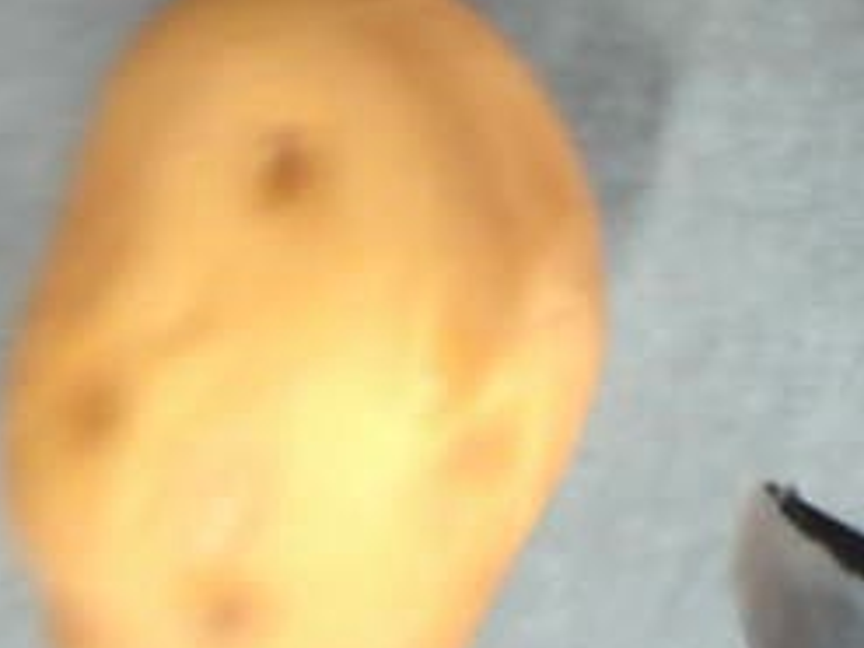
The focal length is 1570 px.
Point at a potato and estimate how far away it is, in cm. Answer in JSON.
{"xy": [309, 355], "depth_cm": 16.1}
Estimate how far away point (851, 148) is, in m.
0.206
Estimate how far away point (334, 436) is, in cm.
16.2
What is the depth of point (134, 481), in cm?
16.8
